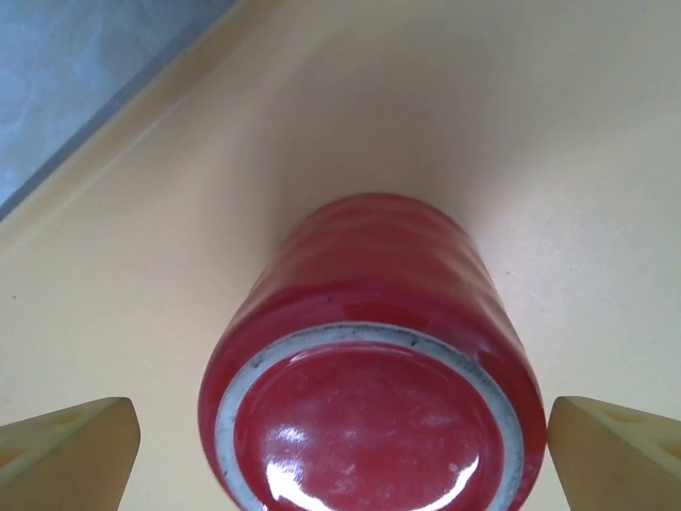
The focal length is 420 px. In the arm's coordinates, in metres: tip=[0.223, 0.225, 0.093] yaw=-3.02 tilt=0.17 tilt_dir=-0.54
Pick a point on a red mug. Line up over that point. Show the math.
Red mug: pixel (366, 405)
Going straight down, the gripper lands at: (343, 418)
Offset right in the picture ≈ 0.005 m
Offset up in the picture ≈ 0.007 m
Picture right, in the arm's axes = (cos(yaw), sin(yaw)) = (cos(-3.02), sin(-3.02)) = (-0.993, -0.121)
Picture up, in the arm's axes = (-sin(yaw), cos(yaw)) = (0.121, -0.993)
Move = offset right · picture right + offset up · picture up = 0.005 · (-0.993, -0.121) + 0.007 · (0.121, -0.993) = (-0.004, -0.008) m
Target = tip + move = (0.223, 0.225) + (-0.004, -0.008) = (0.219, 0.217) m
Length of the move = √((-0.004)² + (-0.008)²) = 0.009 m
Lined up before the move (within 0.02 m)? 0.009 < 0.02, so yes
